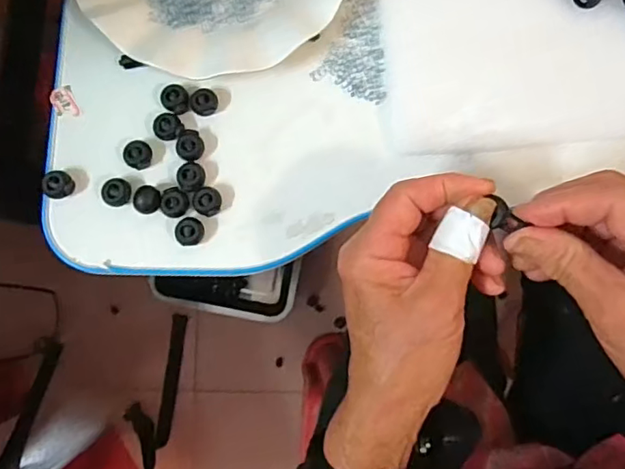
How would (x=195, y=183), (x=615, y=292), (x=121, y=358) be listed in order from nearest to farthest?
(x=615, y=292), (x=195, y=183), (x=121, y=358)

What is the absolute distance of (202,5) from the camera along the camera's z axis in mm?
349

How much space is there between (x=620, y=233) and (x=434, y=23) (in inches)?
7.21

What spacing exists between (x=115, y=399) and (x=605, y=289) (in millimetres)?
925

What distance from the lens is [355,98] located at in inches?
13.84

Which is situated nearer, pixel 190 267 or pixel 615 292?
pixel 615 292

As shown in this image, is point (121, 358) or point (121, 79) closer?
point (121, 79)

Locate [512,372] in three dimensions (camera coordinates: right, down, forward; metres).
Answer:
(0.182, 0.122, 0.516)

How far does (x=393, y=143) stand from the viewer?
349 mm

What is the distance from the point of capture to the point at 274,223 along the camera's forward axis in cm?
34.8

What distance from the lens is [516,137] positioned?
0.350 meters

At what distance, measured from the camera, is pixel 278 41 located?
13.28 inches

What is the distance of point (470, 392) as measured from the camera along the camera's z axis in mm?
461

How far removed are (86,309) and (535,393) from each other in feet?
2.548

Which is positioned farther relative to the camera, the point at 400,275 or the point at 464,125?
the point at 464,125

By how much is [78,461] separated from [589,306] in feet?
2.929

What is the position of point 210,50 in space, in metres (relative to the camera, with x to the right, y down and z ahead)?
(-0.067, -0.121, 0.340)

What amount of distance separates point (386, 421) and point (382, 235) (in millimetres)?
89

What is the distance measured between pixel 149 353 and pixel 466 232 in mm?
841

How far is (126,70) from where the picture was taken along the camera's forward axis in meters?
0.348

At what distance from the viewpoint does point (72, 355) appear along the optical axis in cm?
100.7

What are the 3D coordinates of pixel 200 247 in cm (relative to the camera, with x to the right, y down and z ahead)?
(-7.1, 0.6, 34.6)

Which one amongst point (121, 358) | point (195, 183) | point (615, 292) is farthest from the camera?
point (121, 358)
